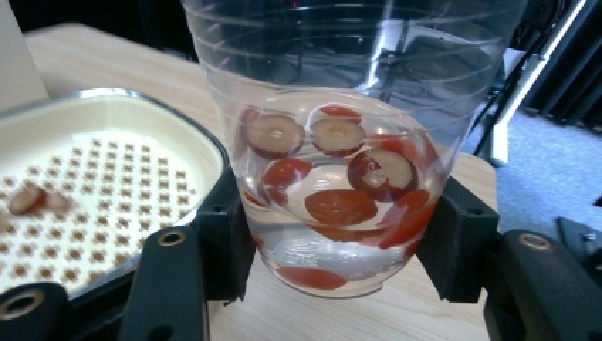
greater camera distance (the spot at pixel (469, 253), the spot at pixel (406, 276)) = spot at pixel (406, 276)
which nearer the spot at pixel (80, 203) vs the spot at pixel (489, 139) = spot at pixel (80, 203)
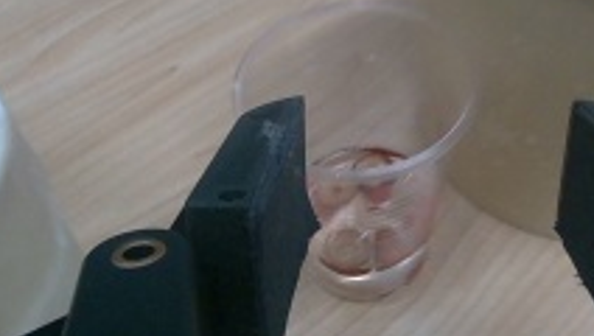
greater camera distance (the wooden table located at (138, 15), the spot at pixel (68, 175)) = wooden table located at (138, 15)
which nearer the spot at pixel (231, 247) vs the spot at pixel (427, 329) = spot at pixel (231, 247)
